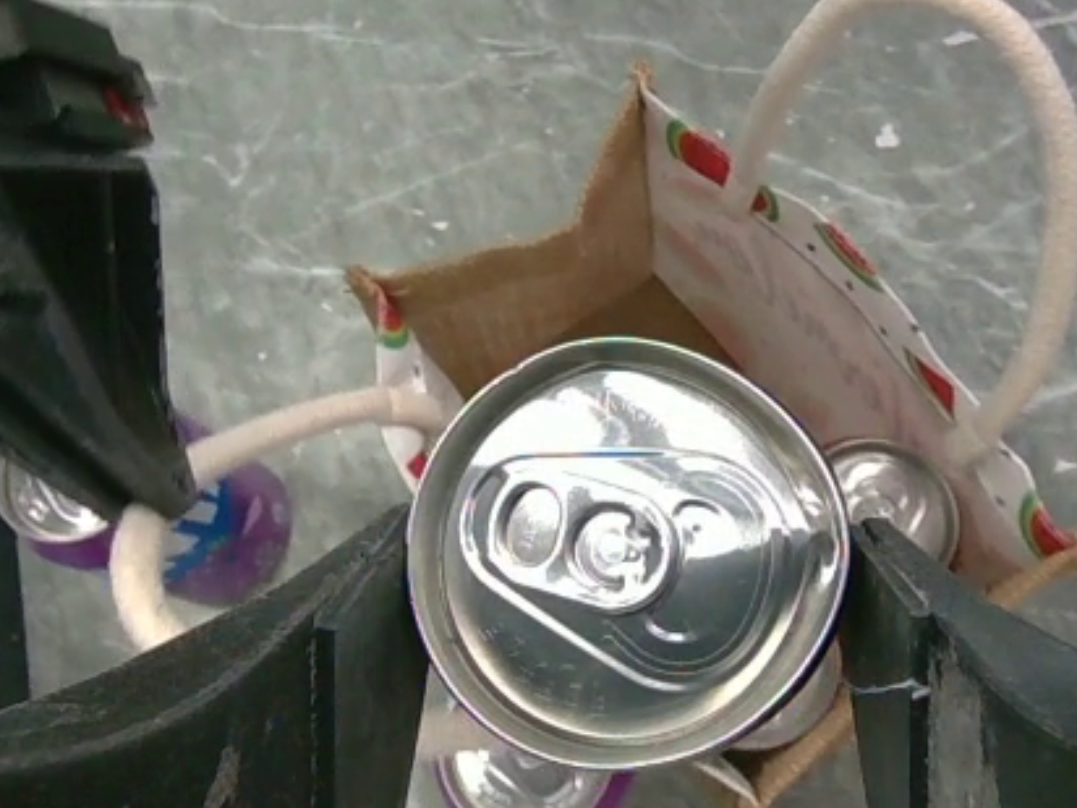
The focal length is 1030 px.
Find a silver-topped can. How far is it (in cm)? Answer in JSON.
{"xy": [628, 534], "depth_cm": 12.7}
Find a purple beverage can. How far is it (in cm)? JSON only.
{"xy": [228, 545], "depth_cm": 40.0}
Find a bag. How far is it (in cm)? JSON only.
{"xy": [686, 252], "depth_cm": 43.1}
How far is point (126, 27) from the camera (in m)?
0.526
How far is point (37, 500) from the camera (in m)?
0.334
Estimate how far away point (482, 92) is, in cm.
51.5
